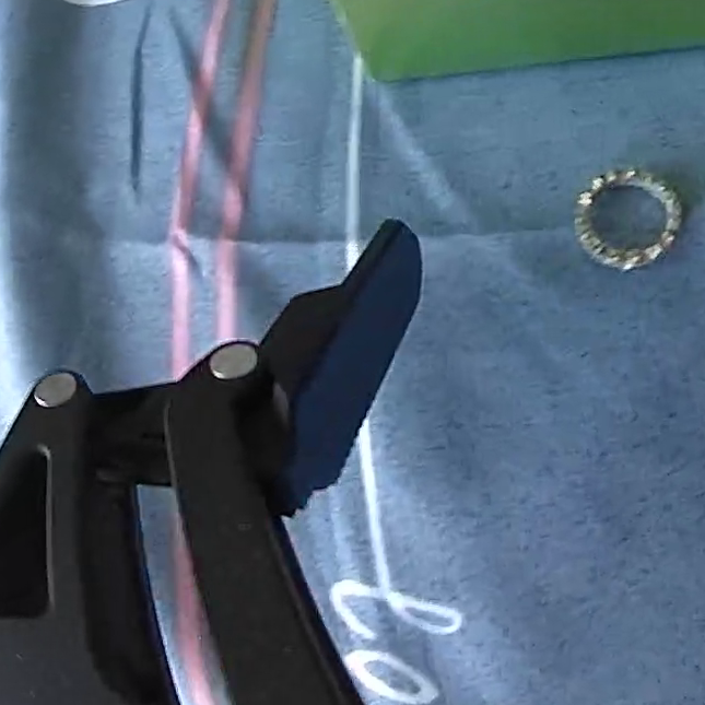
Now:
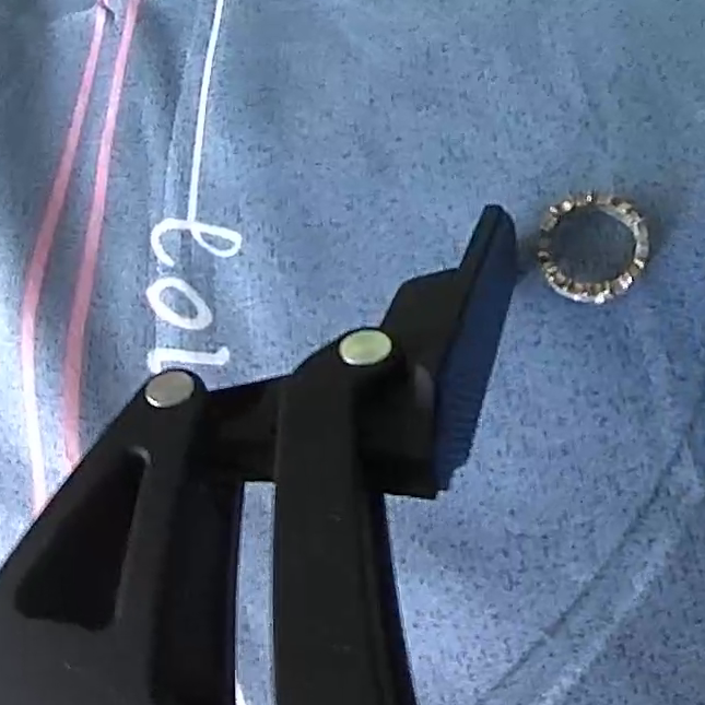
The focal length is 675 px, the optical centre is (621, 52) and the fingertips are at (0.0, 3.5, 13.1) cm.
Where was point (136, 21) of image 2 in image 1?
[235, 285]
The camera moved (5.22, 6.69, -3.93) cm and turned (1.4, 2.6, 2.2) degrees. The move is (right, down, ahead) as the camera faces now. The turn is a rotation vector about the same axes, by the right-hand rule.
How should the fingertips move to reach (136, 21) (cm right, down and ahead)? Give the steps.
Match in image 1: (235, 285)
Lens distortion: too large to triangulate
Estimated depth ≈ 16.1 cm
Right of the camera ≈ -14.3 cm
Down from the camera ≈ -0.9 cm
Offset = (right, down, depth) - fingertips = (-14.3, -0.9, 16.1) - (0.0, 3.5, 13.1) = (-14.3, -4.4, 3.0) cm
If I closed now, would that point be between the fingertips? no
